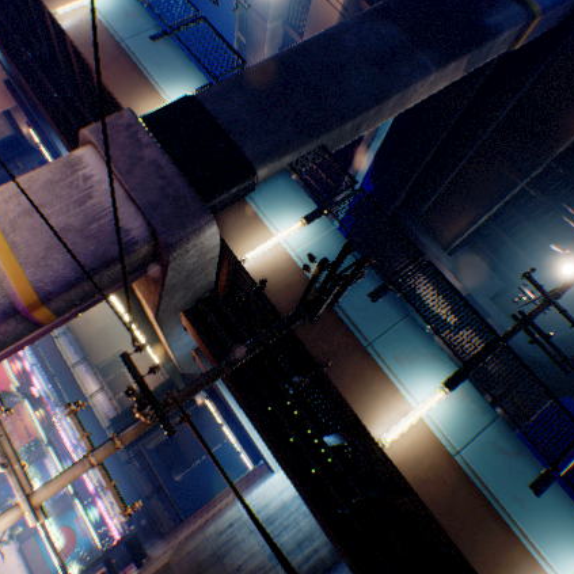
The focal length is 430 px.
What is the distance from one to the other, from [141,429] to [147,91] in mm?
9799

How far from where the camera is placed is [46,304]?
350 inches

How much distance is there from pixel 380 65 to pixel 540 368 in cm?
2137

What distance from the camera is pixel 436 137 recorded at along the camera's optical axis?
21.9m

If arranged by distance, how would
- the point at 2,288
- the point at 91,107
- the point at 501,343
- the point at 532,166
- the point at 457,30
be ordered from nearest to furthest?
1. the point at 2,288
2. the point at 501,343
3. the point at 457,30
4. the point at 91,107
5. the point at 532,166

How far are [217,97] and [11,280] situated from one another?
22.5 ft

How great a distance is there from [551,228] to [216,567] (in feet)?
71.2

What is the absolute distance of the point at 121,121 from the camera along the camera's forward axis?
10439mm

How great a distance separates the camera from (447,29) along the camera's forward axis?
1331 cm

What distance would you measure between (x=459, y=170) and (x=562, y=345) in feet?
34.6

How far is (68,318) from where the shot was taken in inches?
375

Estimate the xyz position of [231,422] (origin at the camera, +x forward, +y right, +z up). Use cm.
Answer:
(2820, -372, -869)

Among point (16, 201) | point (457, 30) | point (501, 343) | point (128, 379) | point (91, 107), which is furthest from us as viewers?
point (128, 379)

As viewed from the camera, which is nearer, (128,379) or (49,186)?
(49,186)

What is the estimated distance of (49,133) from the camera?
69.2 ft

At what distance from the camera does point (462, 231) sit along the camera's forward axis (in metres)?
25.8

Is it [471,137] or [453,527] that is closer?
[453,527]

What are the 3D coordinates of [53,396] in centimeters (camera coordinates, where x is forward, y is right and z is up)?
(2092, -1173, -547)

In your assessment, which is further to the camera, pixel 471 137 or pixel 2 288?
pixel 471 137

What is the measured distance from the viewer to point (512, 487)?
9.54 m

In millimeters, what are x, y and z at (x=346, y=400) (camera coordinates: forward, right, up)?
(9686, 1240, -2441)

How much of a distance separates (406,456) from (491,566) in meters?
2.39

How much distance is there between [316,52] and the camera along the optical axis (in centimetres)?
1231
